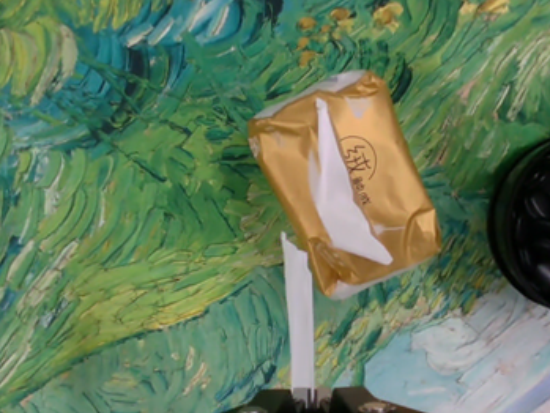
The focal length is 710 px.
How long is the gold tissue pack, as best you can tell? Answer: Roughly 13.2 cm.
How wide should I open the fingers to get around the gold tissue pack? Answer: Roughly 8.9 cm.
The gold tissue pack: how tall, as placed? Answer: I'd say 7.6 cm.
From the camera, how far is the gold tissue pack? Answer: About 44.4 cm from the camera.
